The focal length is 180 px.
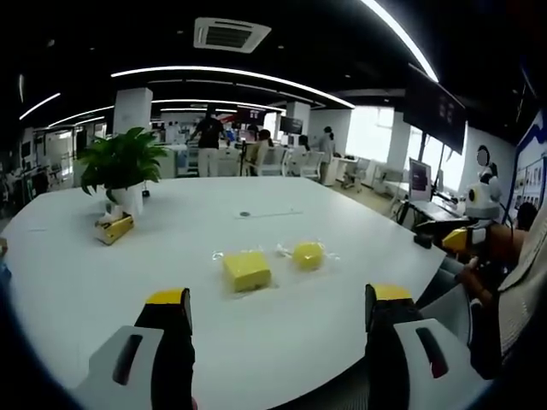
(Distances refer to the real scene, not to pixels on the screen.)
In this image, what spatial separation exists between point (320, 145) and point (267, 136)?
1312 mm

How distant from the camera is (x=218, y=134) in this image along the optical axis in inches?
106.33

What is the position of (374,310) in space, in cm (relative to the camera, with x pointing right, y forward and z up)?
(4.5, 6.5, -4.9)

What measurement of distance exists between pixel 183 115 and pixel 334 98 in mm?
5067

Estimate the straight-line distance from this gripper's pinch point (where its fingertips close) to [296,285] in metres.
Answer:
0.291

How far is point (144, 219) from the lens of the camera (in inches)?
20.98

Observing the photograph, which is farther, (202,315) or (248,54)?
(248,54)

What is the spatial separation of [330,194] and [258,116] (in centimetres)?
292.5

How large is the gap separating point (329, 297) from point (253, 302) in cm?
16.4

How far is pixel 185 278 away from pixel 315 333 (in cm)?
29.5

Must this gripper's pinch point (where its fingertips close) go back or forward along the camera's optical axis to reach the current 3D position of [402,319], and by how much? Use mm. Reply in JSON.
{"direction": "back", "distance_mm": 74}

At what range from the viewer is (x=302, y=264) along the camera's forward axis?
434 mm

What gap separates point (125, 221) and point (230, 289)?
41.2 cm

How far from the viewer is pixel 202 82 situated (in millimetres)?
4209

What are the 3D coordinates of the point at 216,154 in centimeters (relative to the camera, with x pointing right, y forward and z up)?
(-98.3, 276.0, 82.8)

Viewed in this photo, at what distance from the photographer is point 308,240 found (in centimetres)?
56.8

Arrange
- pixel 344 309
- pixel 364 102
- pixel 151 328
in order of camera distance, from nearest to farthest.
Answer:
pixel 151 328 → pixel 344 309 → pixel 364 102

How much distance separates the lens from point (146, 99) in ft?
11.777

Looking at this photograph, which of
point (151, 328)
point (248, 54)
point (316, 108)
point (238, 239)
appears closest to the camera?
point (151, 328)

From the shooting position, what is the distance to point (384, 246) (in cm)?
57.1

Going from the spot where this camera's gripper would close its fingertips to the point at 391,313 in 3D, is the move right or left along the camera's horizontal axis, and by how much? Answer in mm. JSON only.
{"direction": "right", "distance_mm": 52}

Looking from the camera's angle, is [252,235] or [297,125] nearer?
[252,235]

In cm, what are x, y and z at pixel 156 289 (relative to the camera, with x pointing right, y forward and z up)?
(-25.3, 28.8, -17.9)

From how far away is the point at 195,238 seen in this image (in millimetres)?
492

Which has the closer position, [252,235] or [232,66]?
[252,235]

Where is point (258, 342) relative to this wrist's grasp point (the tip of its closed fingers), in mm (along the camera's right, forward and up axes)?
(-28, 112, -177)

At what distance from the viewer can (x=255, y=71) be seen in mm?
3428
